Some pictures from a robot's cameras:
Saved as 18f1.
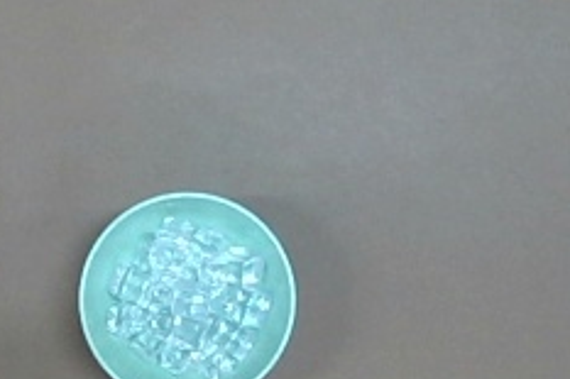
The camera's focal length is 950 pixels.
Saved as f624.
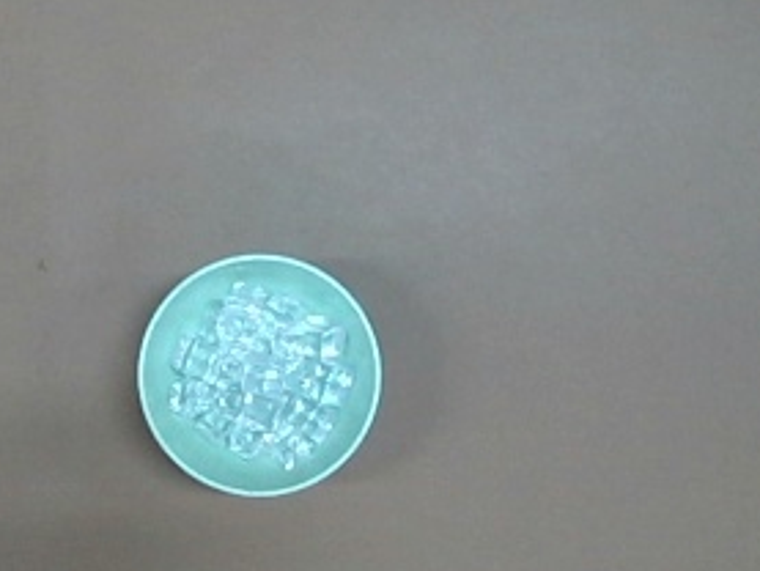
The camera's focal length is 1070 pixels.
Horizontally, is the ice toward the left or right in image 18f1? Left
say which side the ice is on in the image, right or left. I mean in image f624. Left
